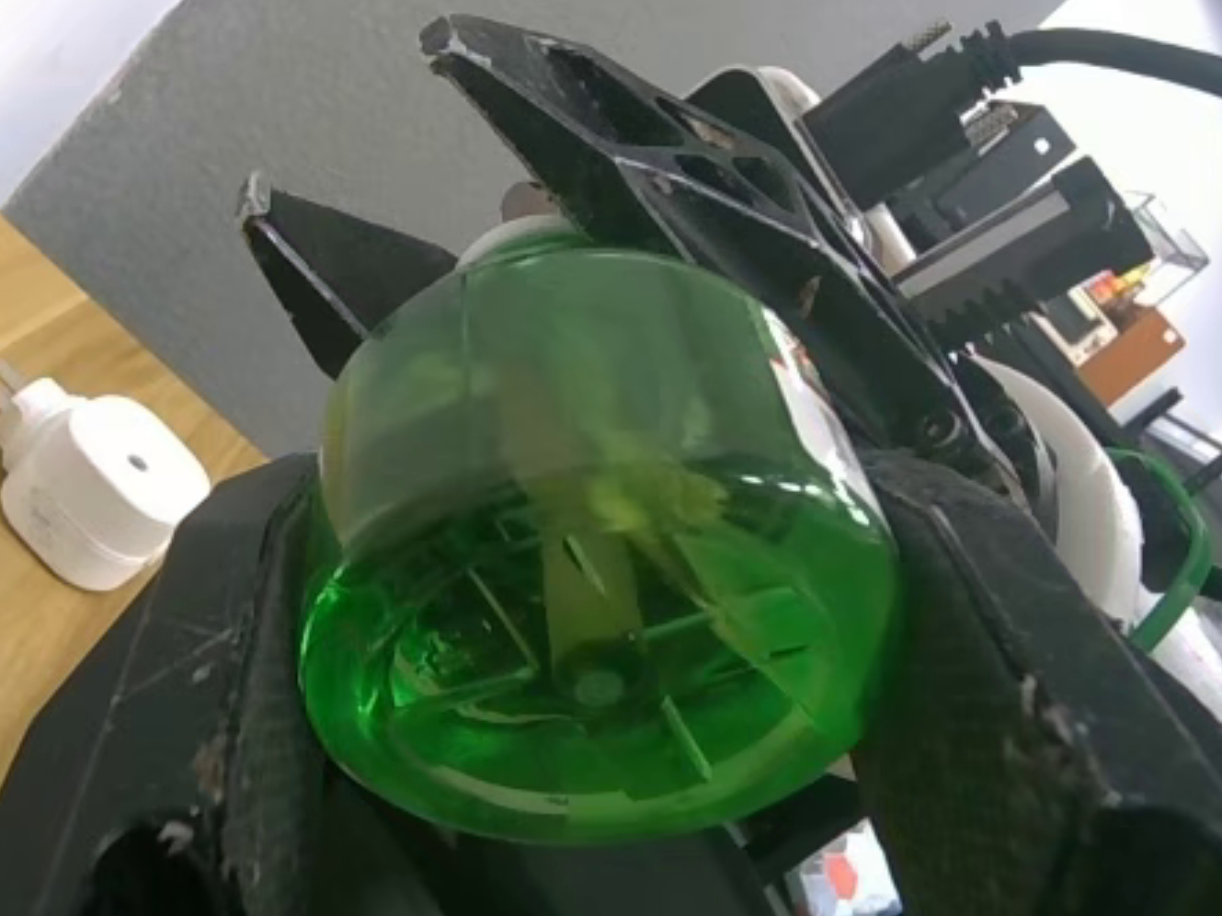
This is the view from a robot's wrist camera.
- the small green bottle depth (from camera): 7.5 cm
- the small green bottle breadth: 3.9 cm
